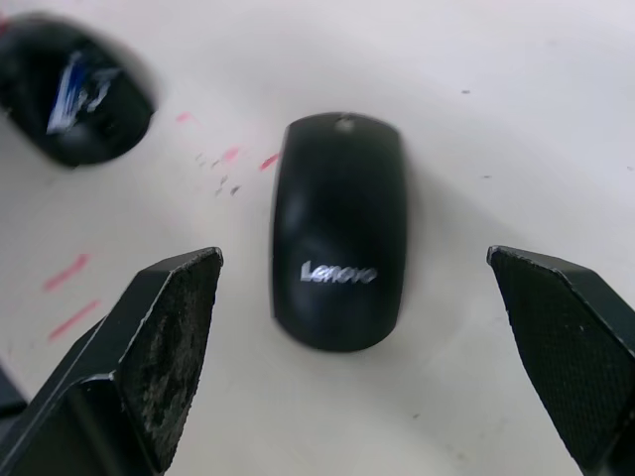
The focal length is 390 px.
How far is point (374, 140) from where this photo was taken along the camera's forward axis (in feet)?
0.576

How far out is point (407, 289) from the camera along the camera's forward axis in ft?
0.536

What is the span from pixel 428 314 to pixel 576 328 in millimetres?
92

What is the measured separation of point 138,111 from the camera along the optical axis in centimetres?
19.2

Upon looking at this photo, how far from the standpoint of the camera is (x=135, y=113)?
19.1cm

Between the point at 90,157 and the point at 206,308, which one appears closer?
the point at 206,308

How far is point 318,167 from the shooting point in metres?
0.163

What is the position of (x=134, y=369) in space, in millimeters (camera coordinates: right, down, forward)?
(-27, 21, 58)

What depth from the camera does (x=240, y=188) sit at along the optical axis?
0.184m

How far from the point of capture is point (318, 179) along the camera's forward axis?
0.524 ft

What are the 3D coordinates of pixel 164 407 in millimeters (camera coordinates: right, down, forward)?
(-26, 30, 65)

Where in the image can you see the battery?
[74, 83]

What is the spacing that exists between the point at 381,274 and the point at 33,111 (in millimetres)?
176

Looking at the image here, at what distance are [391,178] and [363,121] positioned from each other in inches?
1.59

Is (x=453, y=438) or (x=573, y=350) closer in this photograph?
(x=573, y=350)

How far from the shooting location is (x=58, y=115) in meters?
0.177

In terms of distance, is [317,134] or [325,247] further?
[317,134]

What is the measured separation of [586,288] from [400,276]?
0.083m
